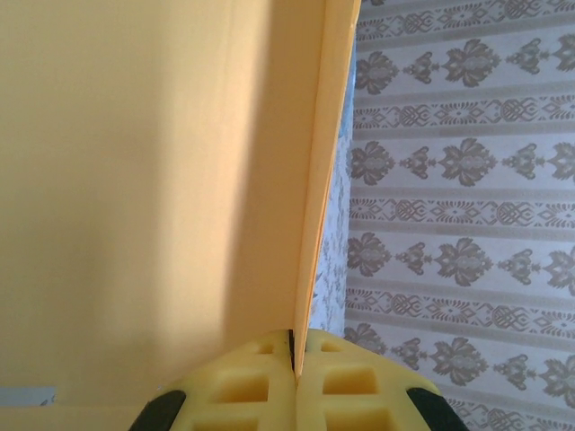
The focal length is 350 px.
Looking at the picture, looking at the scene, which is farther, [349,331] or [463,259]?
[349,331]

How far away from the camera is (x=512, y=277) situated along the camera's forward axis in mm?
471

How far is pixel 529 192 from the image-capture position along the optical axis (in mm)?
466

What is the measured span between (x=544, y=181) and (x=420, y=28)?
28.2 centimetres

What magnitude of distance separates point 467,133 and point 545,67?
124 mm

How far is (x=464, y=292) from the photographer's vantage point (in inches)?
19.41

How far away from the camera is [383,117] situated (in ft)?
1.771

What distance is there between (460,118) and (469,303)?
26.2cm

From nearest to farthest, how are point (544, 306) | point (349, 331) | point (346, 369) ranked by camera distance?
point (346, 369) < point (544, 306) < point (349, 331)

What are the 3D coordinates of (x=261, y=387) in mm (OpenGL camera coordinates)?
(-6, -35, -70)

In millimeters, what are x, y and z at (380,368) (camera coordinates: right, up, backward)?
(18, -30, -69)

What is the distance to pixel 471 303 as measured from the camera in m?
0.489

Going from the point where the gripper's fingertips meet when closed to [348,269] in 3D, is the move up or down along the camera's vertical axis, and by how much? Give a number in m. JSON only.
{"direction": "down", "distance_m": 0.051}

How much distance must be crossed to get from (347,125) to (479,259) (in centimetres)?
26.3

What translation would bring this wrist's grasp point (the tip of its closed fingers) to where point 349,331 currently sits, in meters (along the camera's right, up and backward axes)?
(0.092, -0.149, -0.460)

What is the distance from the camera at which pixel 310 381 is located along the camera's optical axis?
6.5 cm

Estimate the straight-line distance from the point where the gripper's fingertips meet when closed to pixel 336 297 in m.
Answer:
0.390

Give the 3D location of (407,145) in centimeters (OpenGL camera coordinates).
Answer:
(17.6, 10.5, -52.5)

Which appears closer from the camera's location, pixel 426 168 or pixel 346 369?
pixel 346 369

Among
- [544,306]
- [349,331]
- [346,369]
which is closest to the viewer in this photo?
[346,369]

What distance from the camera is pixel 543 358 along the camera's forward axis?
45.6cm

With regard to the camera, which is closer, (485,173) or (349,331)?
(485,173)

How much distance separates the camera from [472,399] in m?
0.487

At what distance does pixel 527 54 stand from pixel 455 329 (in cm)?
39.1

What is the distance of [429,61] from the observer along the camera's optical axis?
0.516m

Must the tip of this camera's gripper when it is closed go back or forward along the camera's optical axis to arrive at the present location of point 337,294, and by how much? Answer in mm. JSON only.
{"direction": "forward", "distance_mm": 383}

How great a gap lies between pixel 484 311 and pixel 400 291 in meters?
0.115
